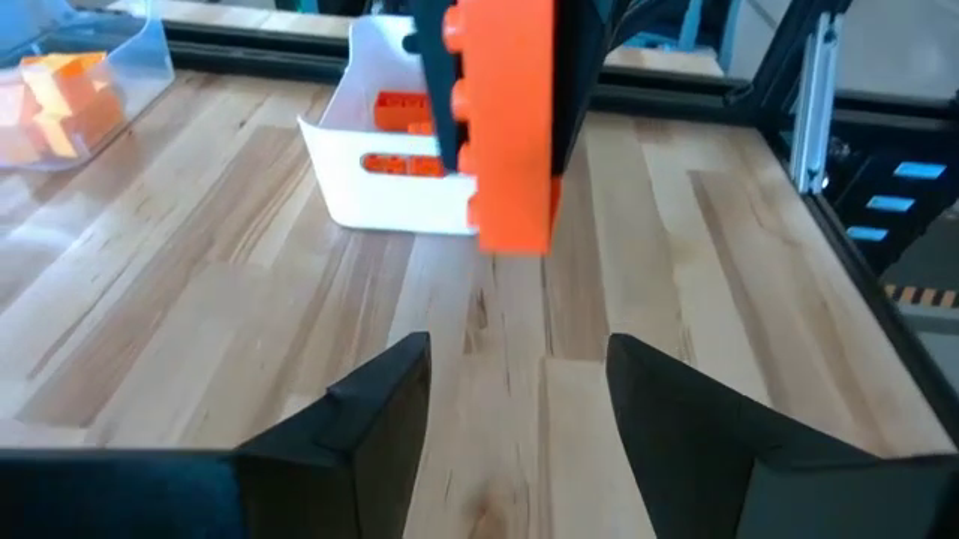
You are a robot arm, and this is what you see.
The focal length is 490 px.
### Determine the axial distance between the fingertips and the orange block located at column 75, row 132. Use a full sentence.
Projected onto the approach axis, the distance from the fingertips to the orange block located at column 75, row 132 comes to 285 mm.

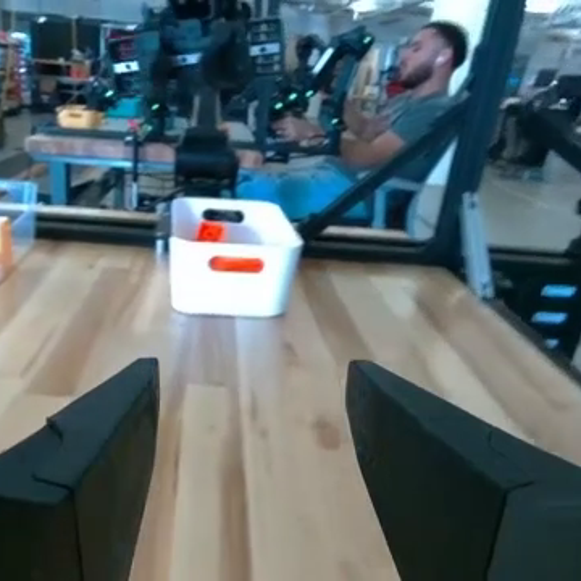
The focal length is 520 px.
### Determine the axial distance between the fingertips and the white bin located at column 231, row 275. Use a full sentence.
Projected onto the approach axis, the distance from the fingertips to the white bin located at column 231, row 275 comes to 424 mm.

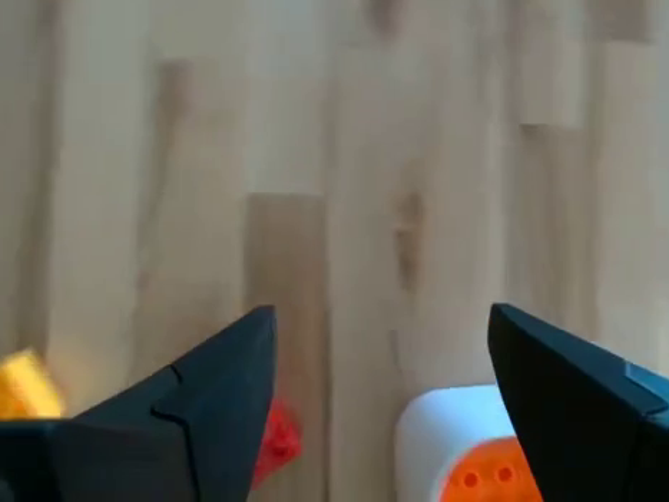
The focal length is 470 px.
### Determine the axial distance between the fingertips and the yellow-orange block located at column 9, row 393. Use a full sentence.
Projected onto the approach axis, the distance from the fingertips to the yellow-orange block located at column 9, row 393 comes to 59 mm.

